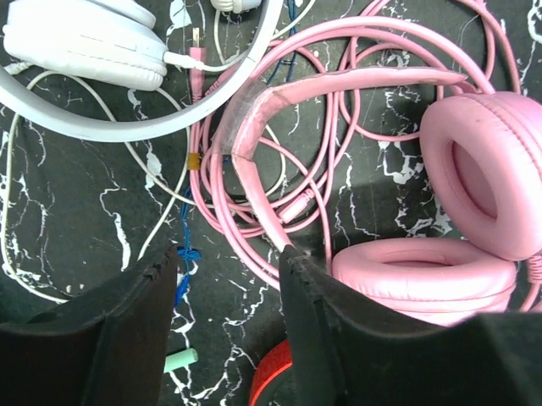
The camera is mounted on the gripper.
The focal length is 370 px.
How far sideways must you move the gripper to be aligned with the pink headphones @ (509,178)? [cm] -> Something like 14.1 centimetres right.
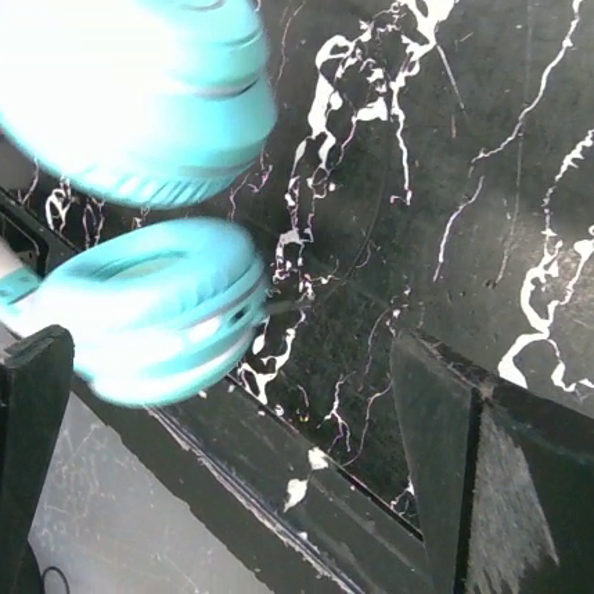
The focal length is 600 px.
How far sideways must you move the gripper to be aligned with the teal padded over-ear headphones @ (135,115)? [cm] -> Something like 2.4 centimetres left.
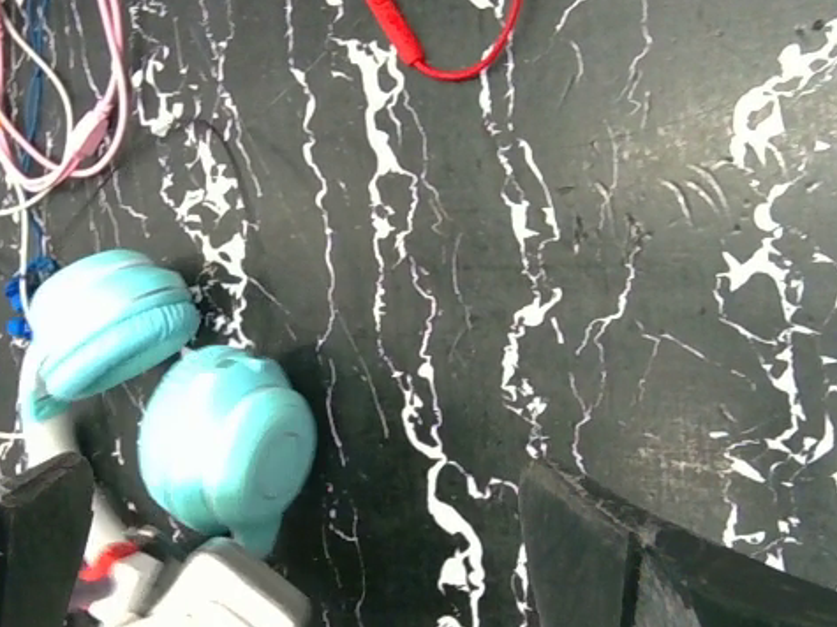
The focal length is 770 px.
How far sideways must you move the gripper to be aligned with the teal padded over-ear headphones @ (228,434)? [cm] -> Something like 4.0 centimetres left.
